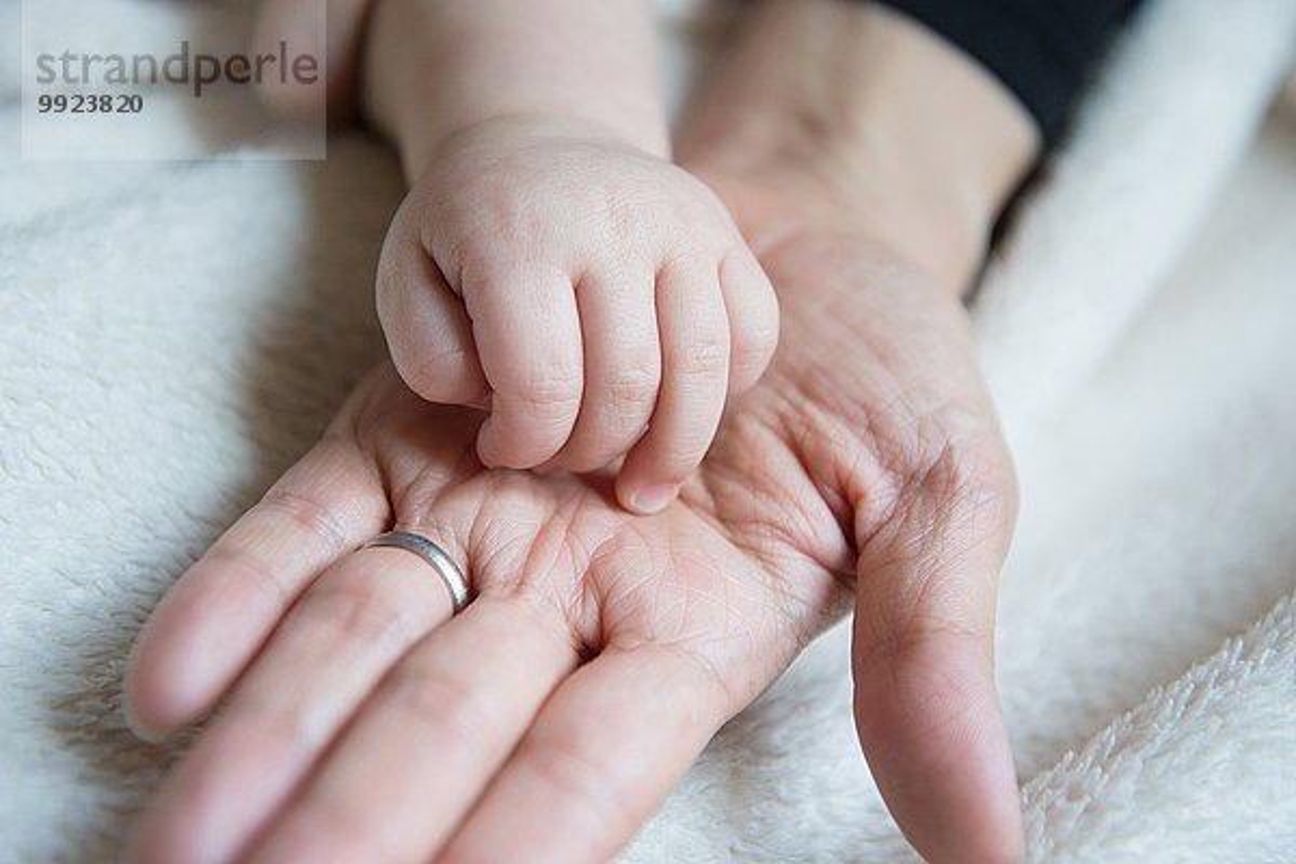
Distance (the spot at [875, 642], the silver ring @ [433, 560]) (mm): 78
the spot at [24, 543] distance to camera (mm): 391
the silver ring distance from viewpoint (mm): 379
